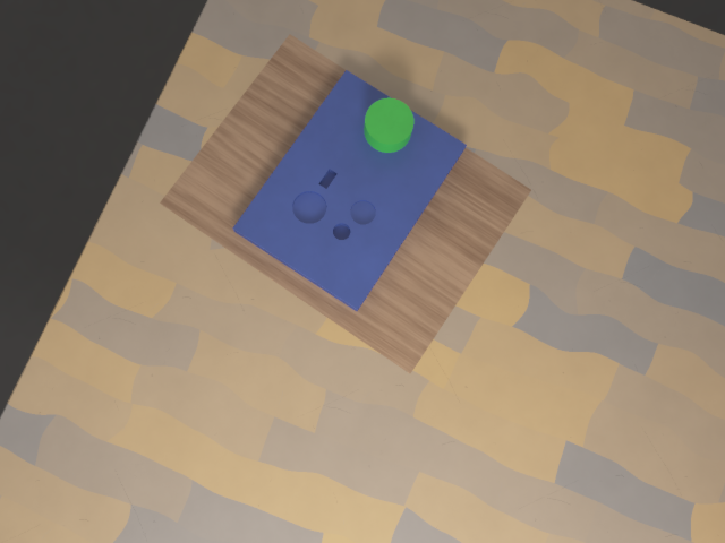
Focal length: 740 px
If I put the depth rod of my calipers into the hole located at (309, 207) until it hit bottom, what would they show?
~6 mm
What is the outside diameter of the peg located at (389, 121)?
~53 mm
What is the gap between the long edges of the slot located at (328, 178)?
~10 mm
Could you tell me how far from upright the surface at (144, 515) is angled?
~90°
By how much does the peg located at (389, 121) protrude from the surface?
~25 mm
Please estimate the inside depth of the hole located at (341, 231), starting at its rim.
~9 mm
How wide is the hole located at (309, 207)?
~36 mm
